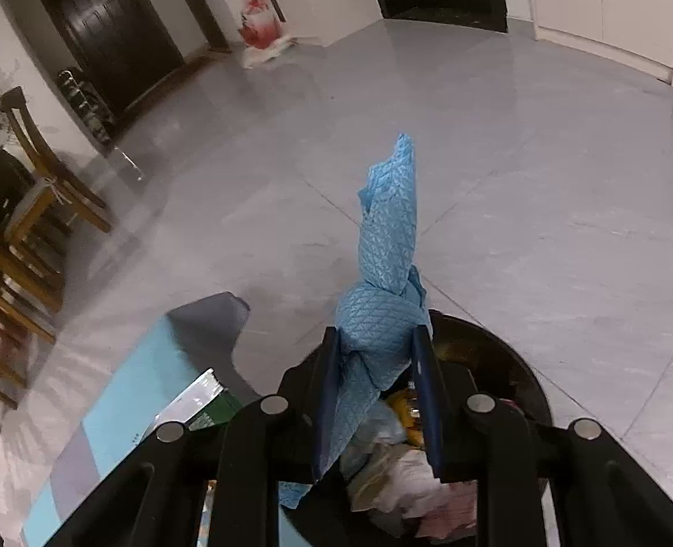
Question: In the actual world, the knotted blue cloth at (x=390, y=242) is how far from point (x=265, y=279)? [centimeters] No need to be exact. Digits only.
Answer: 81

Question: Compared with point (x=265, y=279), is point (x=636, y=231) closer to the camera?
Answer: yes

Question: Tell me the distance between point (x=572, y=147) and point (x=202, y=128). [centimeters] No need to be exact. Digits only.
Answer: 178

